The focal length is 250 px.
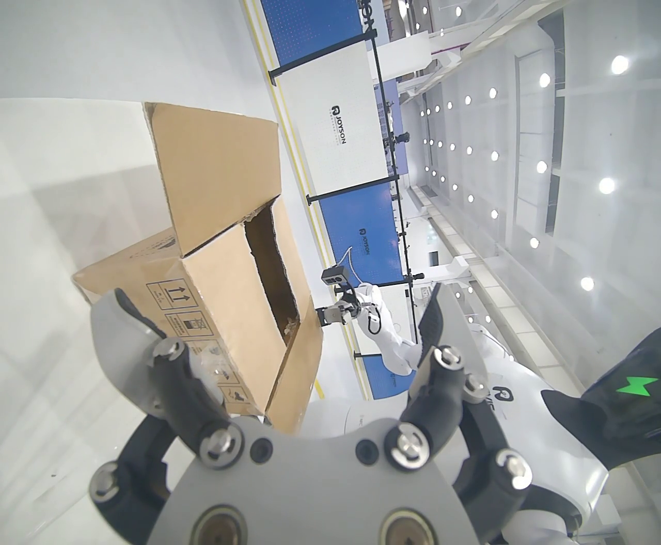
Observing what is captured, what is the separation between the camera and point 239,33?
2.079 metres

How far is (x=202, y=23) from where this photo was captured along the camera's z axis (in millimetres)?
1600

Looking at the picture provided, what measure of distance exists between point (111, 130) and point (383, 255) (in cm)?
339.4

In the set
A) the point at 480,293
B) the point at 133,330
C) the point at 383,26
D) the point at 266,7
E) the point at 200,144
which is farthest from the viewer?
the point at 480,293

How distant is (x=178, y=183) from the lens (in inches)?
8.03

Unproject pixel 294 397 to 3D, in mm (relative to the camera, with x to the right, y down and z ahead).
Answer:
(-35, 198, 404)

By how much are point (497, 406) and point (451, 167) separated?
8.235 metres

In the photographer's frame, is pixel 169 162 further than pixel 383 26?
No

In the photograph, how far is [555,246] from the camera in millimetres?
4427

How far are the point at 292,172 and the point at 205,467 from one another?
3175 mm

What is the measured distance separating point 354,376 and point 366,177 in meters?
3.109

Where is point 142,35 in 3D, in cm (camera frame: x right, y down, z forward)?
(-87.1, -121.3, 111.5)

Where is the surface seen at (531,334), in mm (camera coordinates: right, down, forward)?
(4420, 1174, 4861)

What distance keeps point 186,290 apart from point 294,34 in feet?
10.613

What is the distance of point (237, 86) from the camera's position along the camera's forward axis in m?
1.961

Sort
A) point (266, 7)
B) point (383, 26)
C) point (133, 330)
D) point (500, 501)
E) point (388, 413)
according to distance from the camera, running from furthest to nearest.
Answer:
point (383, 26)
point (266, 7)
point (388, 413)
point (133, 330)
point (500, 501)

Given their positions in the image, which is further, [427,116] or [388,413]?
[427,116]

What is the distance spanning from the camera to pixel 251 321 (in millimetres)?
319

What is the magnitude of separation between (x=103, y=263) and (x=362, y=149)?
2.982 metres

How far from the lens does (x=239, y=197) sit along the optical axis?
308 millimetres

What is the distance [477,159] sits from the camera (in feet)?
19.687

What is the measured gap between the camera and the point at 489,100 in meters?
5.108

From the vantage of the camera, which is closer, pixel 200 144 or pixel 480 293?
pixel 200 144
